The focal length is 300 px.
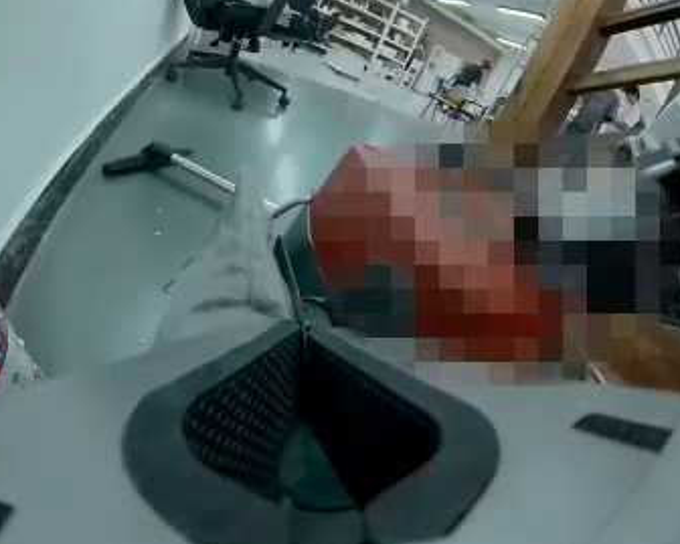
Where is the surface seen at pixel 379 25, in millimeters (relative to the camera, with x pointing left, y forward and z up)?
(-804, 3983, 4020)

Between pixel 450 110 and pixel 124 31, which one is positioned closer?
pixel 124 31

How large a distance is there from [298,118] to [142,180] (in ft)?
3.402

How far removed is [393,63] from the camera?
4.326 meters

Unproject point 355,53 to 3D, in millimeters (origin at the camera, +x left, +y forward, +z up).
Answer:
(-357, 4212, 3586)

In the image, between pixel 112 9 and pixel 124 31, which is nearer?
pixel 112 9

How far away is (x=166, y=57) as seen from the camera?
1.127 metres

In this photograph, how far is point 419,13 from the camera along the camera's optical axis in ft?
12.922

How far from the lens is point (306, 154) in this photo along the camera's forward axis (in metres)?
1.180

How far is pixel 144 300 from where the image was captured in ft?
1.600

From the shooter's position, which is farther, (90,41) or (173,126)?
(173,126)

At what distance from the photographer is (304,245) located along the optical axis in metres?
0.210

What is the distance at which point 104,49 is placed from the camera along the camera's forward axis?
45.0cm

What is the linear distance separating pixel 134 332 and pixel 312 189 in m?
0.738

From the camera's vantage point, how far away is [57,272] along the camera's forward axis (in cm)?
41.8

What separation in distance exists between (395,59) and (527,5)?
2.566m

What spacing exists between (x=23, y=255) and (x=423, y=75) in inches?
221.00

